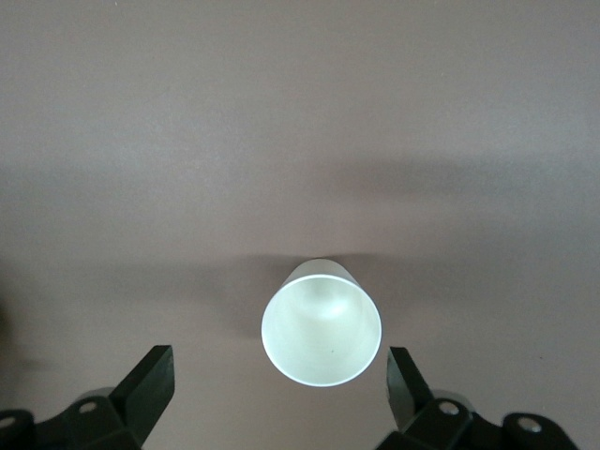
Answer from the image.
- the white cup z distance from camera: 311 mm
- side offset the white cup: right 26 mm
